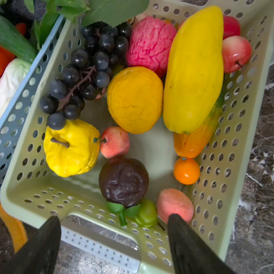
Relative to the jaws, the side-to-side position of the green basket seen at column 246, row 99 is 14.2 cm to the right.
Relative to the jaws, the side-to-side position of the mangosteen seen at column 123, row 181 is 1.1 cm to the right.
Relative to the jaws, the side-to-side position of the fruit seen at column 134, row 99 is 2.3 cm to the right.
